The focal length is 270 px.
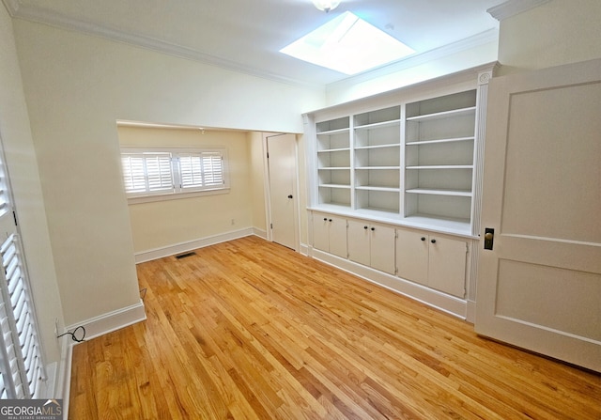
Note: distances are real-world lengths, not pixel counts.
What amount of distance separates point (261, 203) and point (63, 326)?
11.7ft

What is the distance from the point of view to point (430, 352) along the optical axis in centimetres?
212

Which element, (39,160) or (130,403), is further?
(39,160)

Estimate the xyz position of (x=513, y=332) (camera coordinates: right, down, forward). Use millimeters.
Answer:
(1700, 976, 2129)

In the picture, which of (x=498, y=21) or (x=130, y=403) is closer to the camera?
(x=130, y=403)

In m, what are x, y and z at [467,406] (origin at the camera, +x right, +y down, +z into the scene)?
(1.03, 1.22, 1.65)

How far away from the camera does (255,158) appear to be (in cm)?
542

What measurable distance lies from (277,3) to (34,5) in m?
1.76

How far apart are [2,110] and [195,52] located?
5.81 feet

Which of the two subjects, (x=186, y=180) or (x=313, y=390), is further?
(x=186, y=180)

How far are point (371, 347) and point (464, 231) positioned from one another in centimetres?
138

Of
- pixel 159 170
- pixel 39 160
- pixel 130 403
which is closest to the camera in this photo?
pixel 130 403

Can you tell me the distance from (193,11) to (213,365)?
278 cm

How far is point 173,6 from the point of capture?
2.02 metres

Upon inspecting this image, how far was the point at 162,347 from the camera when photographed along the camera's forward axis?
7.58 ft

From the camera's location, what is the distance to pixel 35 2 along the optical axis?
190 cm

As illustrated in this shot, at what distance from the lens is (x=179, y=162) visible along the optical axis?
4.73 m

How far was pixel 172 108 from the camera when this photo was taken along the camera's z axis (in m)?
2.71

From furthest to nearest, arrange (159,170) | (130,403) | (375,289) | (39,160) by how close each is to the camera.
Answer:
(159,170) > (375,289) > (39,160) > (130,403)

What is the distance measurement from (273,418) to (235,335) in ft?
3.02

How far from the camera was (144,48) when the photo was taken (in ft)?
8.23

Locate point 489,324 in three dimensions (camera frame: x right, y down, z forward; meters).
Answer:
(1.58, 0.96, 2.23)

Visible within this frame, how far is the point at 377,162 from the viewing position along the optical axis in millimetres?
3666
